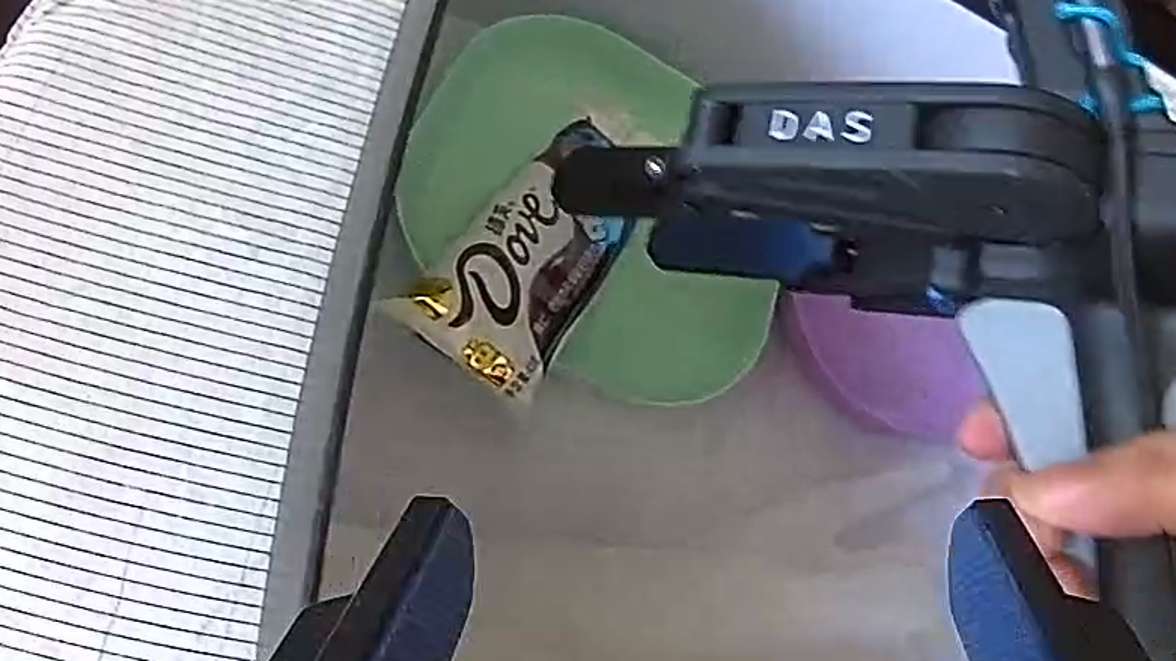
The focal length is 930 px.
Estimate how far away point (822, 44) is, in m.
0.331
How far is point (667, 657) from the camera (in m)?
0.252
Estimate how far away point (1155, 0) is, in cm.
109.9
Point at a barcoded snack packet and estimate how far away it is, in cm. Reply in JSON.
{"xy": [517, 279], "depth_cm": 26.5}
